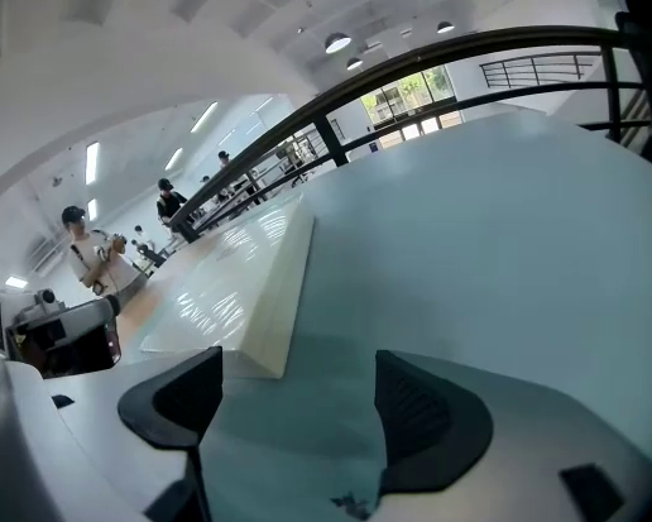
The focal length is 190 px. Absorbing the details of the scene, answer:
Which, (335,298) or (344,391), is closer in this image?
(344,391)

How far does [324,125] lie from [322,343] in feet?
2.61

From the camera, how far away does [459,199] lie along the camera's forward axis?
0.24 metres

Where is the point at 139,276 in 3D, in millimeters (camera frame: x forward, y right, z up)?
(1125, -1513, -134)

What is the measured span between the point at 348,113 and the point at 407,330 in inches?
251.50

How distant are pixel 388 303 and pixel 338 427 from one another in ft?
0.37

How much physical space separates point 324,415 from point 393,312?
4.02 inches

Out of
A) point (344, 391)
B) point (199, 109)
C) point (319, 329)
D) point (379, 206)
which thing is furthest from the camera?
point (199, 109)

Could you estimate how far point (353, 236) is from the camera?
11.41 inches

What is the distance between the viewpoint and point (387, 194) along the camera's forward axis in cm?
34.2

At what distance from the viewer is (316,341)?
0.18 metres

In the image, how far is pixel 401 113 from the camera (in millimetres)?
4725

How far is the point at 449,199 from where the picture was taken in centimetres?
24.8

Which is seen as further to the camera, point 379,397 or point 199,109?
point 199,109

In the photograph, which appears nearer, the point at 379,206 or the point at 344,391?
the point at 344,391

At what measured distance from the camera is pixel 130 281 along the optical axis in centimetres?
105.3

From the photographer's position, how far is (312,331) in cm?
19.1

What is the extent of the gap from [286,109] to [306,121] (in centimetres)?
500.9

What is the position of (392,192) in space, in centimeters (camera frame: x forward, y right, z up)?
(33.8, 12.4, 12.5)

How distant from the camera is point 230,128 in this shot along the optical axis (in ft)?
14.46

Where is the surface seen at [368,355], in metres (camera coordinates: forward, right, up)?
(0.147, 0.036, -0.077)

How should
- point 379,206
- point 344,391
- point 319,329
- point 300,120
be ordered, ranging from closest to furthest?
point 344,391, point 319,329, point 379,206, point 300,120

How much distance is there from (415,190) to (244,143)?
598.6cm
